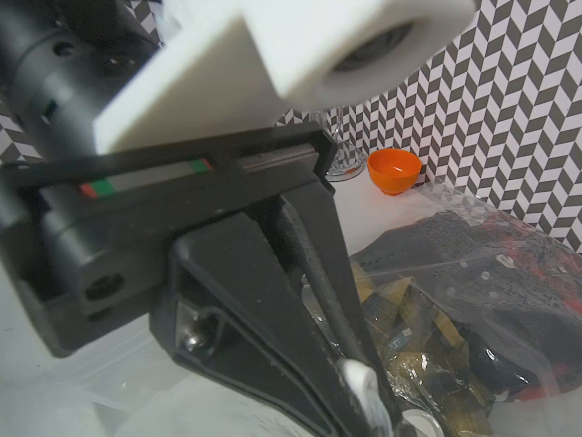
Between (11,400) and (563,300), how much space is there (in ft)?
2.25

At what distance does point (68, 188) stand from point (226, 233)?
0.107ft

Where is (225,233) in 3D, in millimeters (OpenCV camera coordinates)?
(-16, 4, 93)

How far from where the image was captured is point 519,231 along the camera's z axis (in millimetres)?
477

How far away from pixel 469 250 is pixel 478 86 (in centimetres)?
24.1

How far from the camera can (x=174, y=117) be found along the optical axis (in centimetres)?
8.5

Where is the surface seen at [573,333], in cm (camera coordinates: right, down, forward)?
(38.3, 14.5, 37.5)

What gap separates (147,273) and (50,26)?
0.254ft

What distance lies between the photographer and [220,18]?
6.0 centimetres

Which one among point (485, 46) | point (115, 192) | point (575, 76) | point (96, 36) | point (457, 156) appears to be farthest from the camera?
point (457, 156)

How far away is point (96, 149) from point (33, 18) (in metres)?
0.04

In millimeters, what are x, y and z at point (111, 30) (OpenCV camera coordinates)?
(-53, -54, 123)

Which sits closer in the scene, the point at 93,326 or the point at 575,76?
the point at 93,326

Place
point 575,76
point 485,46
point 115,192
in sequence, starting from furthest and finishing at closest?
point 485,46 > point 575,76 > point 115,192

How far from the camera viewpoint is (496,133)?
0.49 meters

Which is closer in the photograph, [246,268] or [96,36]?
[246,268]

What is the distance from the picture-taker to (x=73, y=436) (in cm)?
37.8

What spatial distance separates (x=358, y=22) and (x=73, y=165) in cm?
6.9

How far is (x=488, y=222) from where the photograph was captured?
51.6cm

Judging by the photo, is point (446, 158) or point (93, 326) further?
point (446, 158)

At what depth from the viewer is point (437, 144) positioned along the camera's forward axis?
23.49 inches

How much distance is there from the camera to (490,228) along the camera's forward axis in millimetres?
506

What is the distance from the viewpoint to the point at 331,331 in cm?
10.2
